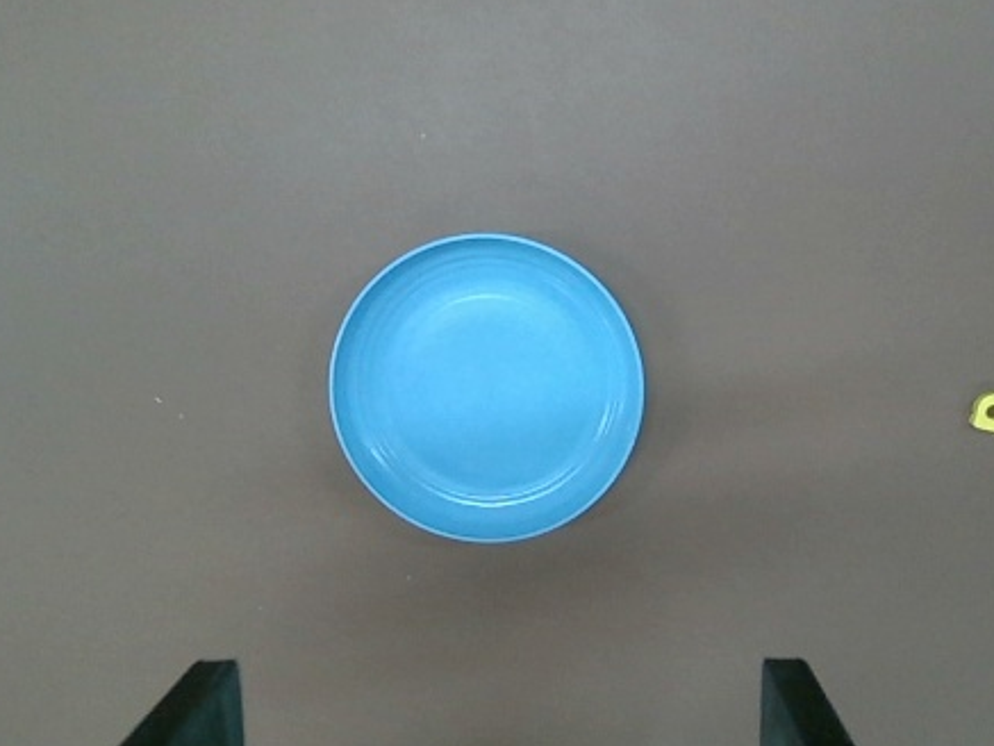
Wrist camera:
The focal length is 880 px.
The Euclidean distance from the gripper fingertips to the blue plate @ (485, 360) is 41.1 cm.
